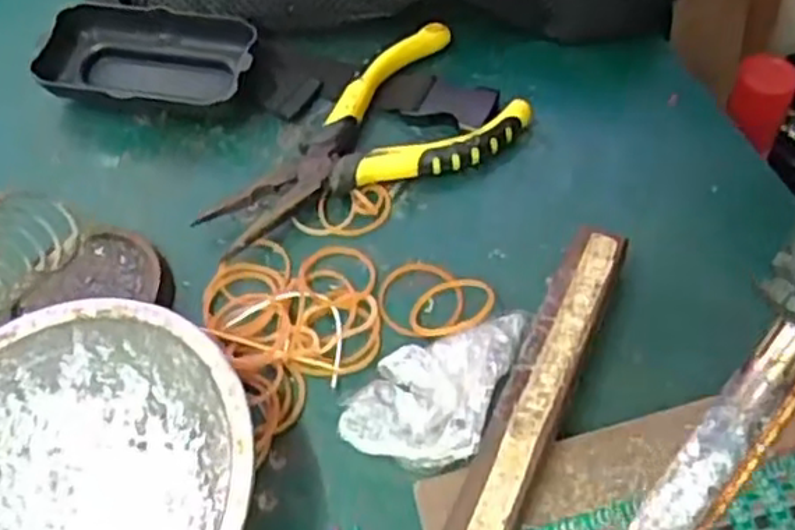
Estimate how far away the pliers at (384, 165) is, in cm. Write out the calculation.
Opposite edges: (232, 244), (447, 47)
True size across the line of sight ≈ 13.1 cm
Size in pixels = √((447 − 232)² + (244 − 47)²) = 292 px
Focal length ≈ 820 px
Depth = focal length × true size / size in pixels = 820 × 13.1 / 292 = 36.8 cm
